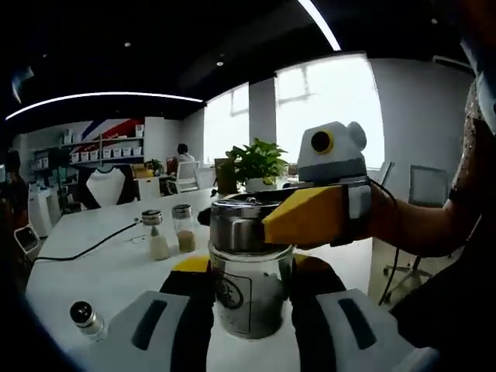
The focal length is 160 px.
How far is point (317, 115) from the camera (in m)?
2.248
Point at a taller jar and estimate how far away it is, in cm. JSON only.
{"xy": [252, 269], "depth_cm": 7.0}
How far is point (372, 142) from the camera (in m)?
1.742
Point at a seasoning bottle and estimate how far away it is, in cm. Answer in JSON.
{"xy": [152, 217], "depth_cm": 32.6}
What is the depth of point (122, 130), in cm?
359.9
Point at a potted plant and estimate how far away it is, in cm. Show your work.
Pixel: (259, 163)
Opposite edges: (234, 173), (280, 158)
Span in the image = √((280 − 234)² + (173 − 158)²) = 48 px
True span ≈ 29.2 cm
Distance = focal length × true span ÷ span in the image = 160 × 29.2 ÷ 48 = 97.3 cm
